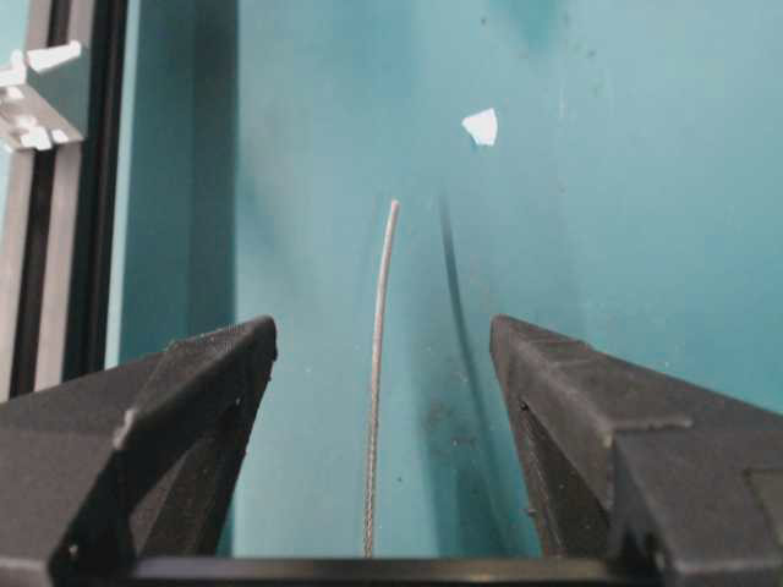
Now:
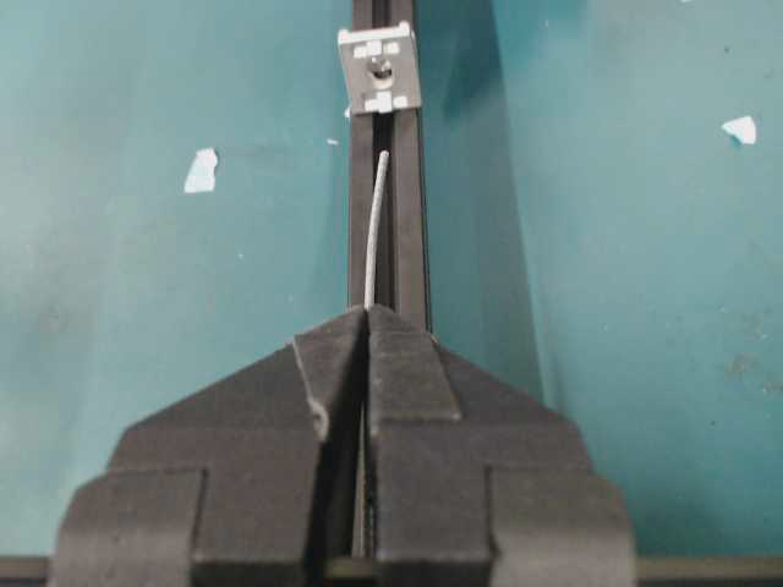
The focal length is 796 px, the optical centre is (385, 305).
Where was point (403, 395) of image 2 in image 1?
on the gripper
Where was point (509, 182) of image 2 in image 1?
[228, 194]
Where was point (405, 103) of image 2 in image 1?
[65, 137]
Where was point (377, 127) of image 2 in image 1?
[44, 161]
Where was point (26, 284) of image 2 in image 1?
out of view
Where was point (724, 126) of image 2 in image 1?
[465, 122]
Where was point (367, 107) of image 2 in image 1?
[25, 142]
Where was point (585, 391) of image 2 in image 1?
[279, 444]
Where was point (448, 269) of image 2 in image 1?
[157, 301]
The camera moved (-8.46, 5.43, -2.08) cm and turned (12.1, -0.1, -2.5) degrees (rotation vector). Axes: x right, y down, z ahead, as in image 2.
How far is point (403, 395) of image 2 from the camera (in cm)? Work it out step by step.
In image 1: it moves with the camera, so can't triangulate
Estimated depth ≈ 9.5 cm
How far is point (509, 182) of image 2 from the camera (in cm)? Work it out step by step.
In image 1: (228, 194)
Lens distortion: small
With the camera's turn undone = (228, 194) rotated by (-12.1, 0.1, 2.5) degrees = (232, 356)
Disparity in x = 232 - 509 = -277 px
Pixels from centre = 232 - 385 = -153 px
Depth = (focal length × move right - pixels from centre × move ahead) / disparity = (796 × (-8.46) - (-153) × (-2.08)) / (-277) = (-6734.16 - 318.24) / (-277) = -7052.4 / (-277) = 25.5 cm
